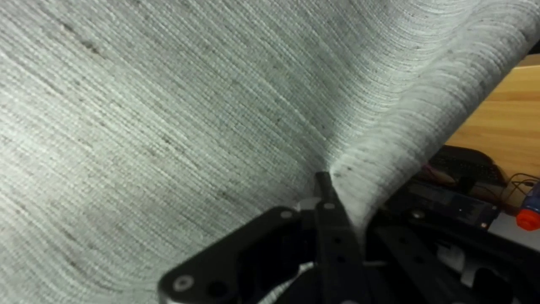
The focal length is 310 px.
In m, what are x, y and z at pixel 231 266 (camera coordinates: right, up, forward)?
(-0.012, -0.034, 0.093)

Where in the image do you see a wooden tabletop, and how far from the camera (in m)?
(515, 101), 1.018 m

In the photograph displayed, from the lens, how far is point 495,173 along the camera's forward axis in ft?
4.194

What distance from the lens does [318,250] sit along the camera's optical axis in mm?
95

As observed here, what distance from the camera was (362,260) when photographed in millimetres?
90

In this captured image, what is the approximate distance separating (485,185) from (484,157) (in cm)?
16.3

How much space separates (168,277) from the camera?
0.089 metres

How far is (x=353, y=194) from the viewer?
137 mm

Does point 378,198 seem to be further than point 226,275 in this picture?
Yes

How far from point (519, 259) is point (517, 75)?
112.9cm

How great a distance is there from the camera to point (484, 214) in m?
1.170

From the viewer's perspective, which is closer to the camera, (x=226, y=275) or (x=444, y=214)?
(x=226, y=275)

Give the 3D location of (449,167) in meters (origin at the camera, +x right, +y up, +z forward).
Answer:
(0.851, -0.072, 1.471)

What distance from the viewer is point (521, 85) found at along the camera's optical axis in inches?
38.03

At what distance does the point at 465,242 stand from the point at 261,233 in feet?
0.223

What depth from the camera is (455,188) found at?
4.842 ft

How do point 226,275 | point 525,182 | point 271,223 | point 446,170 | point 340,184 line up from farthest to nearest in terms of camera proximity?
point 446,170 → point 525,182 → point 340,184 → point 271,223 → point 226,275

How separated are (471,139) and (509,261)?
1.398 meters
